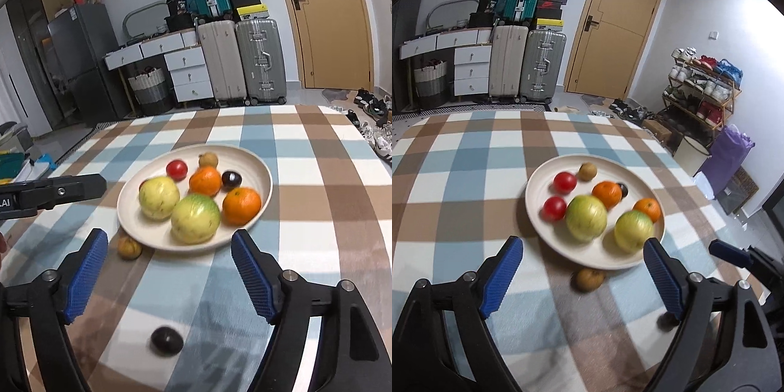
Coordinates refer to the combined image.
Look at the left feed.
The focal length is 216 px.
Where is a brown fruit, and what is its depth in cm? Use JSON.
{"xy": [129, 247], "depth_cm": 23.7}
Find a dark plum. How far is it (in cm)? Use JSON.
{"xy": [166, 340], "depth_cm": 14.0}
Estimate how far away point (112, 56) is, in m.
2.02
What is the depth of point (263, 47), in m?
1.48
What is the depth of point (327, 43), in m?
1.57
